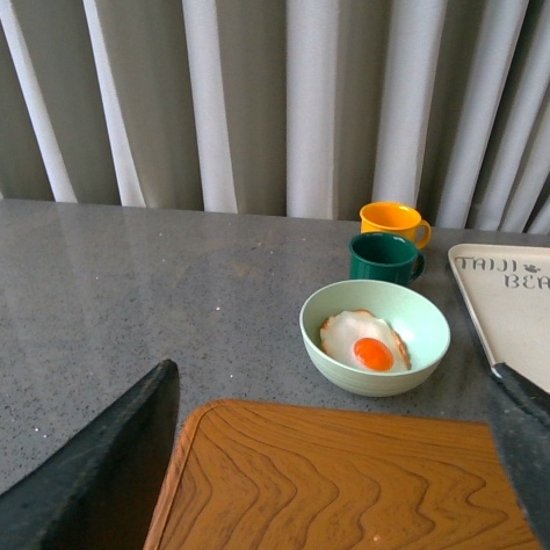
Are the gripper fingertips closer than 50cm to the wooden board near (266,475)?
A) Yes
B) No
A)

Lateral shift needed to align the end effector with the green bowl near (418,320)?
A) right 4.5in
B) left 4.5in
A)

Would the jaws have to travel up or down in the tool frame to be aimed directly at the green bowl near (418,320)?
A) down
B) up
A)

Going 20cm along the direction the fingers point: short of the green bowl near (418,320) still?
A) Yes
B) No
A)

